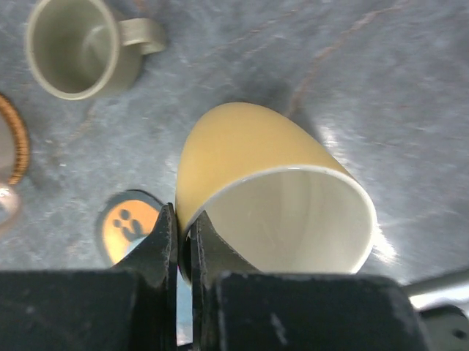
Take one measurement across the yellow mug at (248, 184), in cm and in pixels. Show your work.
Physical span: about 8.4 cm
Endpoints: (179, 165), (376, 221)
Span in the image = sqrt((376 - 179)^2 + (221 - 165)^2) = 205 px
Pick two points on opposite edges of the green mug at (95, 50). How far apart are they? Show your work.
Physical span: about 8.8 cm
Endpoints: (26, 50), (162, 50)
Span in the image = 162 - 26 = 136 px
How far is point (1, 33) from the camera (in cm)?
27.0
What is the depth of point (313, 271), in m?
0.146
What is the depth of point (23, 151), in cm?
28.4
